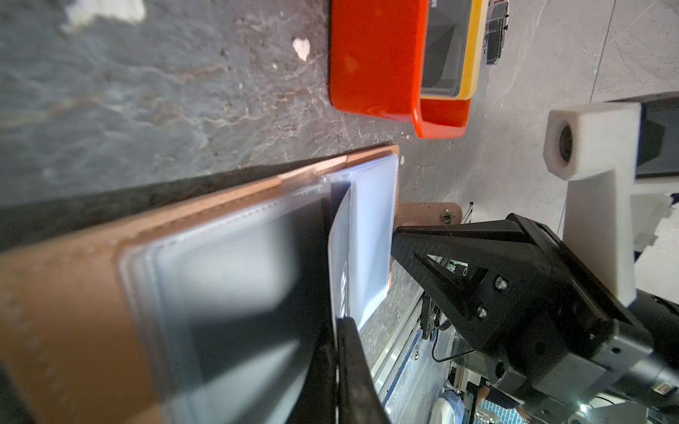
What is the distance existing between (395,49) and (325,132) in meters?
0.04

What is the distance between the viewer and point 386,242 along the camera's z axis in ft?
0.50

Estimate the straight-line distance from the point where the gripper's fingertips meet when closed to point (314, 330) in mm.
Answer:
11

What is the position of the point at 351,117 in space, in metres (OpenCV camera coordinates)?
(0.006, -0.038, 0.115)

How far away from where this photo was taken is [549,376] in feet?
0.35

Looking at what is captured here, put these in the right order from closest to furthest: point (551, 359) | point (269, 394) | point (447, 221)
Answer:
point (269, 394)
point (551, 359)
point (447, 221)

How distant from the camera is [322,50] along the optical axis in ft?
0.30

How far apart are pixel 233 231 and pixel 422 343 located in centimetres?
34.6

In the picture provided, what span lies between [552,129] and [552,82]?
0.53m

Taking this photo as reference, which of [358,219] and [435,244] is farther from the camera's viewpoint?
[435,244]

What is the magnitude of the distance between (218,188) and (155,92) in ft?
0.08

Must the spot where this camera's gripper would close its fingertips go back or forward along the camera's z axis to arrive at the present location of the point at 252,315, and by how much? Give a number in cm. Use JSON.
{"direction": "back", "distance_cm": 2.1}

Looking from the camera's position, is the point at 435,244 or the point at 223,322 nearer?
the point at 223,322

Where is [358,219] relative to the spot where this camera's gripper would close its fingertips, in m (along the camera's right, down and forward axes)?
(0.010, -0.042, 0.026)

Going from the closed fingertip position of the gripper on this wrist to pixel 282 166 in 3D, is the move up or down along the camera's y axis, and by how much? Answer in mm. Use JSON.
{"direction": "up", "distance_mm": 63}

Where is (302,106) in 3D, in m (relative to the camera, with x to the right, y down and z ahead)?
(-0.014, -0.033, 0.088)

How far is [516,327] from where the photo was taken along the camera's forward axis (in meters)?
0.13

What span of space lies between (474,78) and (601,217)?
8.8 centimetres

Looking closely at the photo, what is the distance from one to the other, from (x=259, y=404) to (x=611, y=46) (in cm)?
71.9

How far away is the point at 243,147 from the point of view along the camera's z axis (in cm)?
7.2

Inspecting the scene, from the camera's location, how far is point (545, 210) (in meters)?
0.54

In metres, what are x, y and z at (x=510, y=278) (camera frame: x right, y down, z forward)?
(0.091, 0.038, 0.126)

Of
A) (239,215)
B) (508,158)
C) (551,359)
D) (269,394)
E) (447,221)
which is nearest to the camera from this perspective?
(239,215)

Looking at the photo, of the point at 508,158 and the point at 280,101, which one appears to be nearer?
the point at 280,101

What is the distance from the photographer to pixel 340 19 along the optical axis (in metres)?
0.09

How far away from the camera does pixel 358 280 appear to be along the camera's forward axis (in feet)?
0.42

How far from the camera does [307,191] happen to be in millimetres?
84
